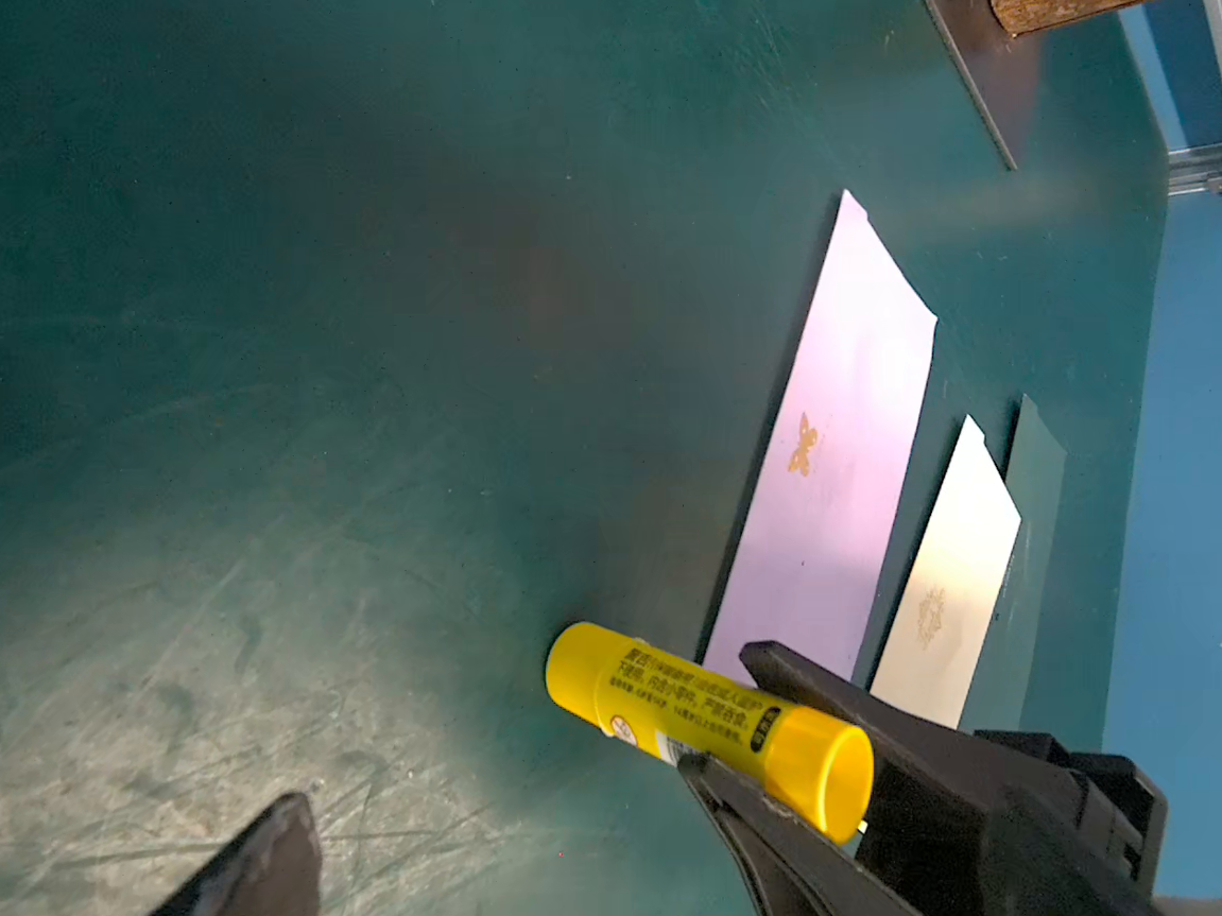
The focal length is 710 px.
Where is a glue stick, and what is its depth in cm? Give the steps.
Pixel: (695, 713)
Edges: (552, 645), (870, 796)
Size in pixels = sqrt((870 - 552)^2 + (796 - 645)^2) = 352 px
True size: about 9.6 cm
Distance from the camera = focal length * true size / size in pixels = 710 * 9.6 / 352 = 19.4 cm
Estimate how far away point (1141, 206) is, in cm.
68.0
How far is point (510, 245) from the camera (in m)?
0.203
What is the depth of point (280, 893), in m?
0.081
